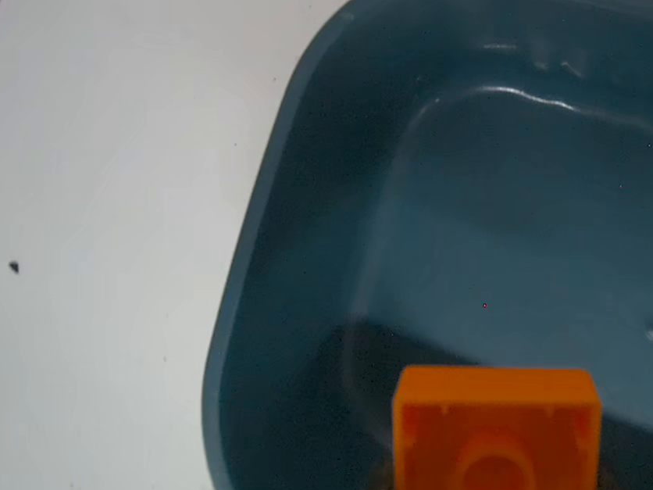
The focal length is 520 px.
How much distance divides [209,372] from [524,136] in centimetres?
12.2

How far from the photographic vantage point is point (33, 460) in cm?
28.2

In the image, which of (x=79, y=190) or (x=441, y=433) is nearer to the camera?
(x=441, y=433)

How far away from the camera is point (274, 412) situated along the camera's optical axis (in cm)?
18.1

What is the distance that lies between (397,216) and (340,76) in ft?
0.203

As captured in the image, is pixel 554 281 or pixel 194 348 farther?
pixel 194 348

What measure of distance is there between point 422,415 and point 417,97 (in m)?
0.134

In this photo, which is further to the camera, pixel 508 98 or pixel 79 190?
pixel 79 190

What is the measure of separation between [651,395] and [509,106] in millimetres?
109

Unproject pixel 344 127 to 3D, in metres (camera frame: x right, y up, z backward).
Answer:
(0.007, 0.035, -0.172)

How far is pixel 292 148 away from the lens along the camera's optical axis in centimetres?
15.5

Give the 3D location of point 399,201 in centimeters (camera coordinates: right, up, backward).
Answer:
(2.8, 1.5, -20.1)

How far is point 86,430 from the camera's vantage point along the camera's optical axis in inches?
10.64

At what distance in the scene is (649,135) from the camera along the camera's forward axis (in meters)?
0.160

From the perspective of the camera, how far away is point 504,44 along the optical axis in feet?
0.515

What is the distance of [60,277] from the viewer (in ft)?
0.906

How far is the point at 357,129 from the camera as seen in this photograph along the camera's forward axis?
7.01 inches

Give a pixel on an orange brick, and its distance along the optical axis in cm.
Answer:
(498, 422), 7.7 cm
